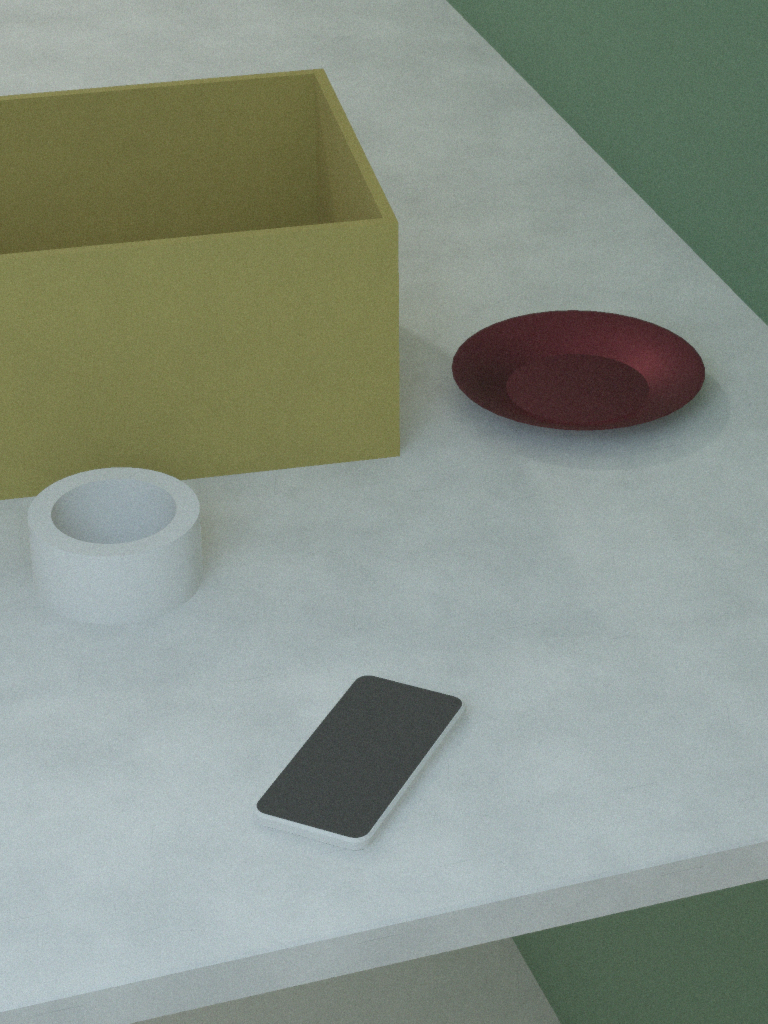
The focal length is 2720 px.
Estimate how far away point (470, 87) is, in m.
2.336
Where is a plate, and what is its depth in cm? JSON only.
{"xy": [578, 370], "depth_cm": 189.1}
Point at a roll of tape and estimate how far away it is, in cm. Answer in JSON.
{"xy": [122, 568], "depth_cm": 161.2}
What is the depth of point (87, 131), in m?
1.909
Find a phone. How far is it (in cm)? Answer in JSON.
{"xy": [359, 762], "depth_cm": 149.8}
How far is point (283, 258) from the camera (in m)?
1.708
